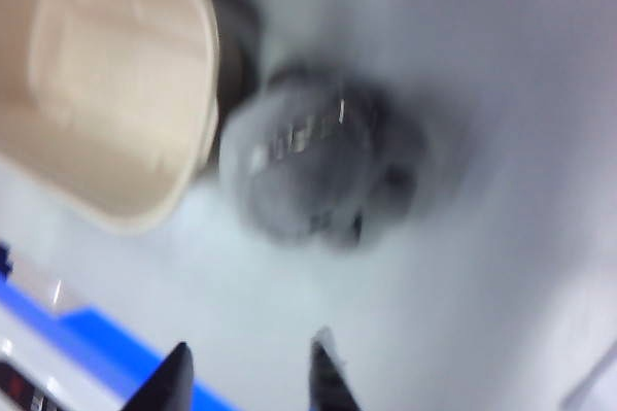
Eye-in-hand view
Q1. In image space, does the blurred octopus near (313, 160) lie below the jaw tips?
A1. no

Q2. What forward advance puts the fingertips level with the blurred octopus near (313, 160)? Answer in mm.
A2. 75

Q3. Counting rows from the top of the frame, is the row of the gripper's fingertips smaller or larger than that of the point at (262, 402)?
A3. smaller

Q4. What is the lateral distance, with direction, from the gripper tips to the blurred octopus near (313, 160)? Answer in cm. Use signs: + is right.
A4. 1.4

